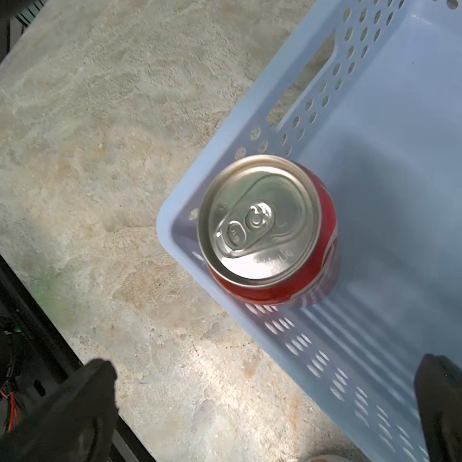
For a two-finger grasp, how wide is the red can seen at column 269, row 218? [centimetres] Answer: 6.3 cm
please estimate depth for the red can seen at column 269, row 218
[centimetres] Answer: 14.1 cm
